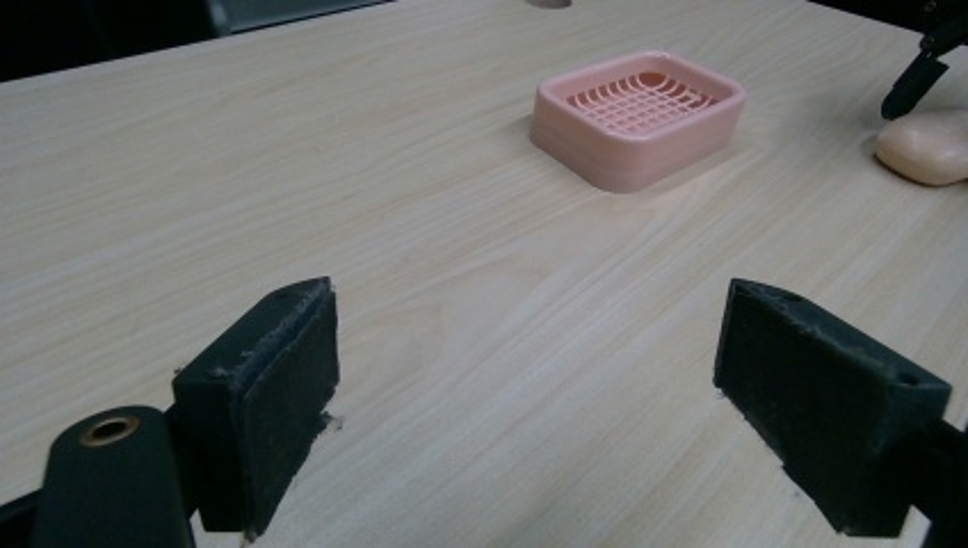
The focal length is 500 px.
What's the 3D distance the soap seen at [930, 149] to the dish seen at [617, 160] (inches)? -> 7.8
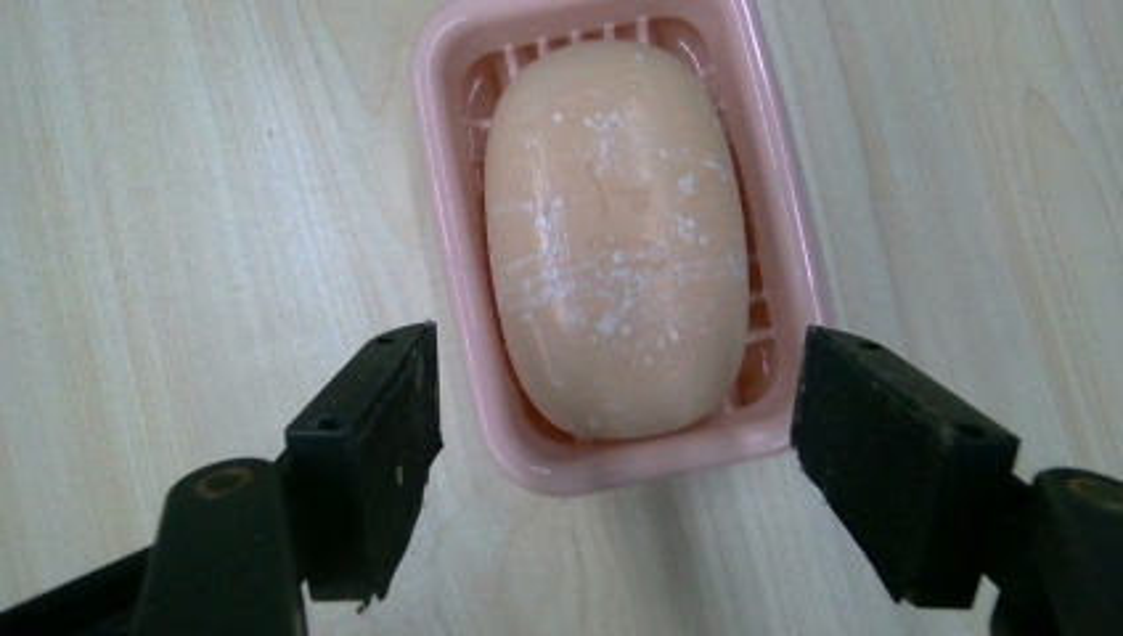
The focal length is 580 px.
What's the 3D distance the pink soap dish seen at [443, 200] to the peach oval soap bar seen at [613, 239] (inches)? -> 1.7
